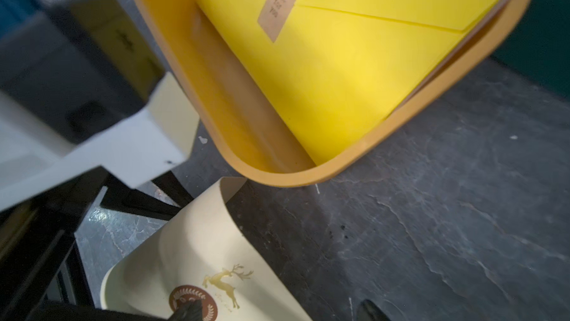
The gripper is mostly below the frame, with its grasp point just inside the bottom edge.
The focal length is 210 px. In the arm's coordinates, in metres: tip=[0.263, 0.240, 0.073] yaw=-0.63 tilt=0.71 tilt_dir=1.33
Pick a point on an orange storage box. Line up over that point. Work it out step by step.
Orange storage box: pixel (257, 125)
Going straight down, the gripper lands at: (307, 280)
Gap right in the picture ≈ -0.042 m
Gap up in the picture ≈ 0.118 m
Picture right, in the arm's axes = (cos(yaw), sin(yaw)) = (cos(-0.63), sin(-0.63)) = (0.808, -0.589)
Picture up, in the arm's axes = (-sin(yaw), cos(yaw)) = (0.589, 0.808)
Move = gap right × picture right + gap up × picture up = -0.042 × (0.808, -0.589) + 0.118 × (0.589, 0.808) = (0.036, 0.120) m
New position = tip + move = (0.263, 0.240) + (0.036, 0.120) = (0.299, 0.360) m
Distance to move = √(0.036² + 0.120²) = 0.125 m
Lined up before moving (within 0.02 m)? 0.125 ≥ 0.02, so no
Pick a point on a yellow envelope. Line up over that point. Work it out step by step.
Yellow envelope: pixel (353, 52)
Going straight down, the gripper lands at: (307, 280)
Gap right in the picture ≈ 0.038 m
Gap up in the picture ≈ 0.132 m
Picture right, in the arm's axes = (cos(yaw), sin(yaw)) = (cos(-0.63), sin(-0.63)) = (0.808, -0.589)
Picture up, in the arm's axes = (-sin(yaw), cos(yaw)) = (0.589, 0.808)
Move = gap right × picture right + gap up × picture up = 0.038 × (0.808, -0.589) + 0.132 × (0.589, 0.808) = (0.108, 0.084) m
New position = tip + move = (0.263, 0.240) + (0.108, 0.084) = (0.371, 0.324) m
Distance to move = √(0.108² + 0.084²) = 0.137 m
Lined up before moving (within 0.02 m)? 0.137 ≥ 0.02, so no
